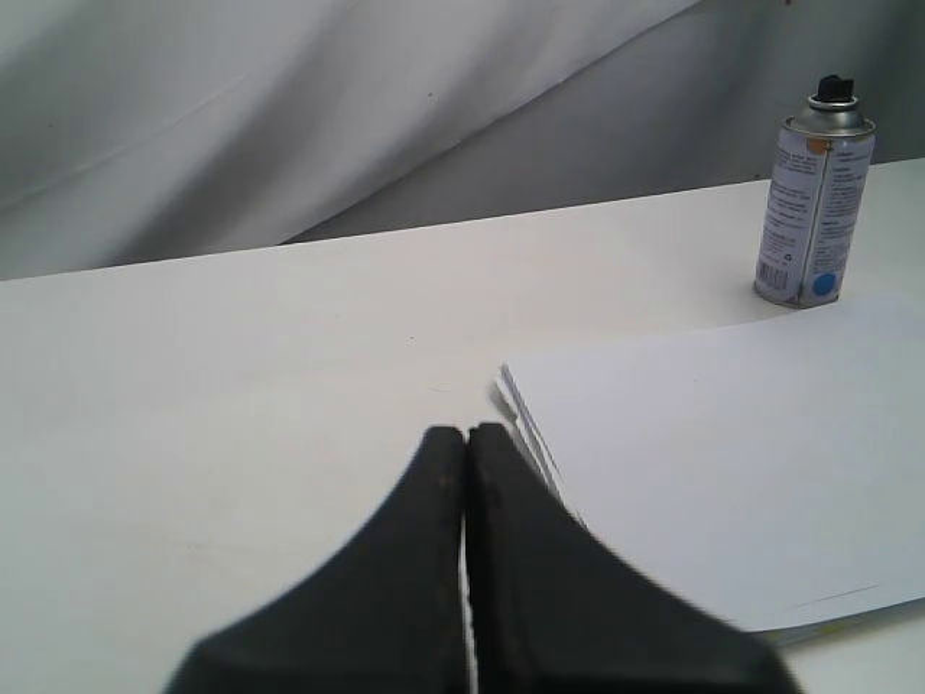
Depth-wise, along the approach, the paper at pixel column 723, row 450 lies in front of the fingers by 0.249 m.
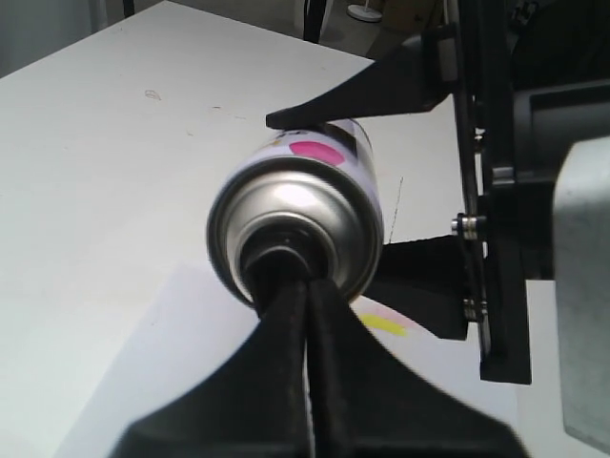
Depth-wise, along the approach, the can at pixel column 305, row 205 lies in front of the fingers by 0.038 m.
